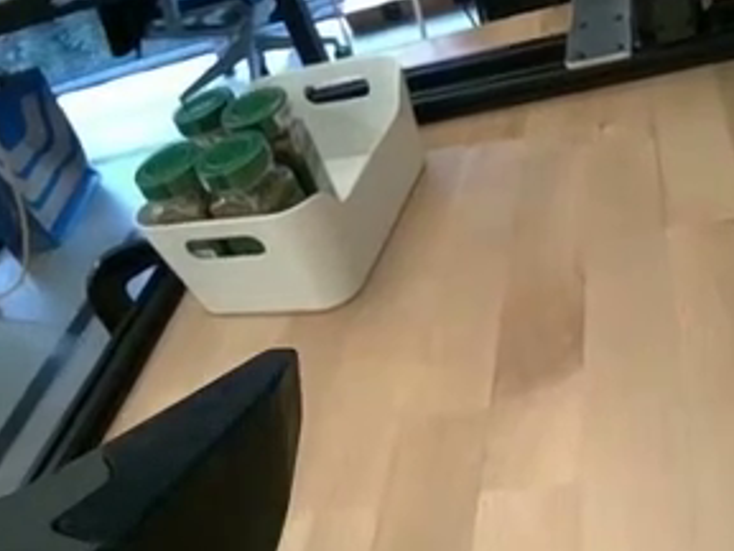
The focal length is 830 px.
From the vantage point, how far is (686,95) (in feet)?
1.871

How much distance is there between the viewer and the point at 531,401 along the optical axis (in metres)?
0.409

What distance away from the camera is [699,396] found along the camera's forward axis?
1.221ft

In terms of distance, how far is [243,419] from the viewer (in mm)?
86

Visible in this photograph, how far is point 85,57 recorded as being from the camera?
3566 mm

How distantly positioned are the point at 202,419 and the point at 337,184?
0.566 m

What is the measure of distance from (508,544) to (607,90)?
1.270 feet

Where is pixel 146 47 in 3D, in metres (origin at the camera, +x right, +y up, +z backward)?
(-0.847, 0.886, -3.240)

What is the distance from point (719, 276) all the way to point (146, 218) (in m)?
0.343

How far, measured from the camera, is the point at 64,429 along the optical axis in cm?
50.8

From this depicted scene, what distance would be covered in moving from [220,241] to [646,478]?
0.285 m

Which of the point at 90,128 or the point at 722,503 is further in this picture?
the point at 90,128

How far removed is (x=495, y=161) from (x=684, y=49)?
0.166 metres

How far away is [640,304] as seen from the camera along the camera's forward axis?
1.412 ft

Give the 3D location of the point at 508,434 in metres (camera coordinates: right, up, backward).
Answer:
(0.069, -0.077, -0.399)

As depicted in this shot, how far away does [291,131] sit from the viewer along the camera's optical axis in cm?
52.5

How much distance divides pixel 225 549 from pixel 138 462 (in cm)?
1.4

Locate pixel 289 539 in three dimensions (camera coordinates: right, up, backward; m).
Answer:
(-0.036, -0.125, -0.401)

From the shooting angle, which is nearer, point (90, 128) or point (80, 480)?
point (80, 480)

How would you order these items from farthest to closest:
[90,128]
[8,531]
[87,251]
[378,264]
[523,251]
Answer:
[90,128] → [87,251] → [378,264] → [523,251] → [8,531]

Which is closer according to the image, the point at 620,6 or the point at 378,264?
the point at 378,264

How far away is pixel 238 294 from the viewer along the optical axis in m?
0.544

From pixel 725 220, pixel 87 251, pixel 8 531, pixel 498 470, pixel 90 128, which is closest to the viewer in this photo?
pixel 8 531
